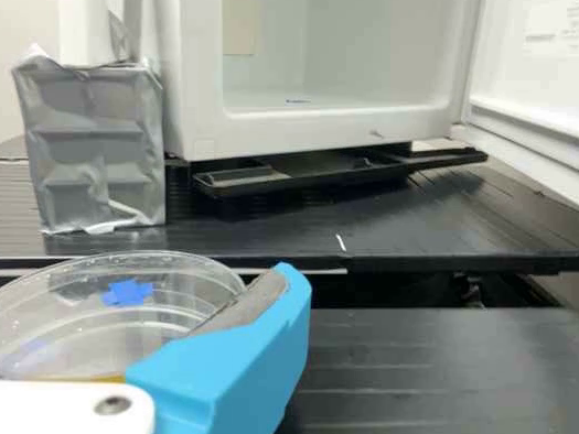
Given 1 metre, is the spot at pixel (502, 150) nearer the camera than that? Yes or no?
yes
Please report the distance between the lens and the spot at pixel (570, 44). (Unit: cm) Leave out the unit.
34.4
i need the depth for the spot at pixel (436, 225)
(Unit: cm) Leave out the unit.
36.6
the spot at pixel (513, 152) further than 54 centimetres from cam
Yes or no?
no
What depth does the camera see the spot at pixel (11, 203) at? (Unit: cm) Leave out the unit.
39.4
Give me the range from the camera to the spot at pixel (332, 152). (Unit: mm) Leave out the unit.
477
